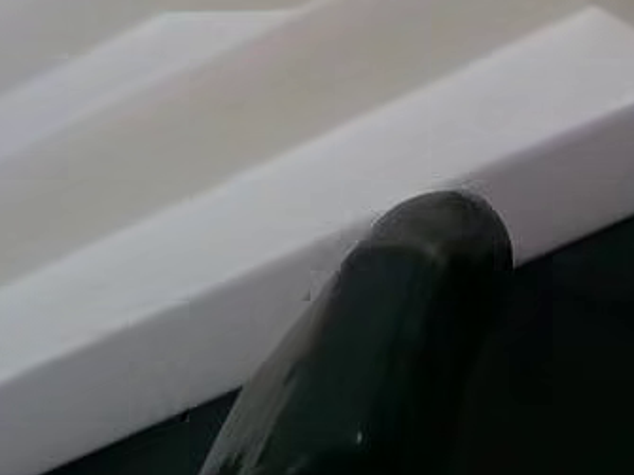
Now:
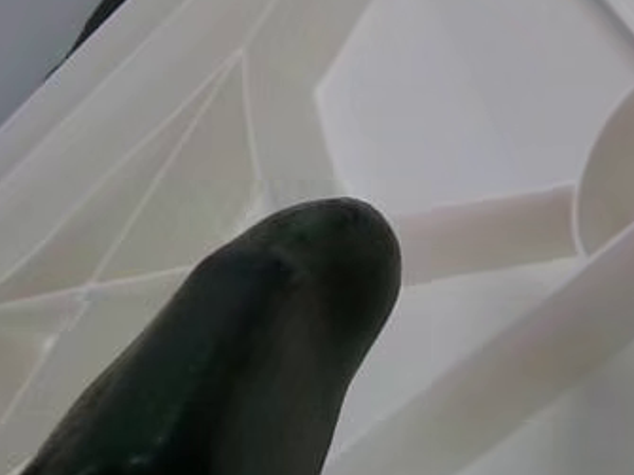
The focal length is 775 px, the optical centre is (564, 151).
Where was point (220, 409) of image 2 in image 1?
on the gripper
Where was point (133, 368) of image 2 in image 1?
on the gripper
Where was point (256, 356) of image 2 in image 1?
on the gripper
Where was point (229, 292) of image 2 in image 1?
on the gripper
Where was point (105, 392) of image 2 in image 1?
on the gripper
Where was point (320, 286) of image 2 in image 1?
on the gripper
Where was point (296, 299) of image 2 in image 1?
on the gripper
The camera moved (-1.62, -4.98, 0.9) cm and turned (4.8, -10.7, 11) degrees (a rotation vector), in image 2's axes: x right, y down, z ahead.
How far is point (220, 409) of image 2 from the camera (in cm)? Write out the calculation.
Match in image 1: it moves with the camera, so can't triangulate
Depth by eye ~ 6.1 cm
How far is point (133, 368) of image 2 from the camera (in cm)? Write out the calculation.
Match in image 1: it moves with the camera, so can't triangulate
Depth by eye ~ 6.2 cm
